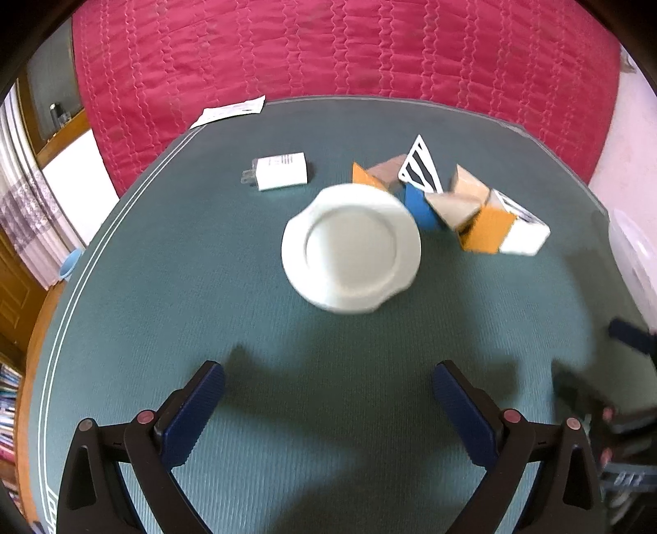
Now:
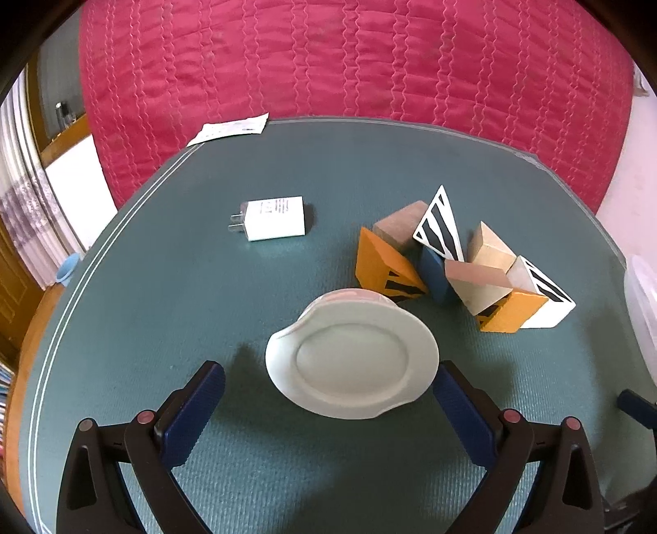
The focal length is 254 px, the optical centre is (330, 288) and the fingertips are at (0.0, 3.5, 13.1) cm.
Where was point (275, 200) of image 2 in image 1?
[281, 156]
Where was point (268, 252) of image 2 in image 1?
[276, 197]
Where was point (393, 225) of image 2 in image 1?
[380, 170]
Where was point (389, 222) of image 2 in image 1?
[378, 168]
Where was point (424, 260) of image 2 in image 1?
[408, 195]
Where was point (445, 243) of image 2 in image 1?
[425, 179]
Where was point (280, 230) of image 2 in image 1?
[286, 180]
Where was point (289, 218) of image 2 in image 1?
[294, 169]
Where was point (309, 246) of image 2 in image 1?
[311, 190]
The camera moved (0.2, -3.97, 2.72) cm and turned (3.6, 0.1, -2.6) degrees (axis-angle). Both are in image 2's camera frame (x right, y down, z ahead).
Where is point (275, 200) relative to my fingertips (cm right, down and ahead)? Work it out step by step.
Same point in image 1: (281, 156)
Lens distortion: too large to triangulate
Estimated depth ≈ 18.1 cm
Right of the camera ≈ -4.2 cm
Down from the camera ≈ -6.7 cm
From the fingertips = (right, down, depth) − fingertips = (-4.2, -6.7, 18.1) − (0.0, 3.5, 13.1) = (-4.2, -10.2, 5.0) cm
Between the fingers? no
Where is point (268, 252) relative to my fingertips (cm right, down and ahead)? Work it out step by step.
Same point in image 1: (276, 197)
Lens distortion: too large to triangulate
Estimated depth ≈ 17.8 cm
Right of the camera ≈ -4.5 cm
Down from the camera ≈ -2.6 cm
From the fingertips = (right, down, depth) − fingertips = (-4.5, -2.6, 17.8) − (0.0, 3.5, 13.1) = (-4.5, -6.1, 4.7) cm
Between the fingers? no
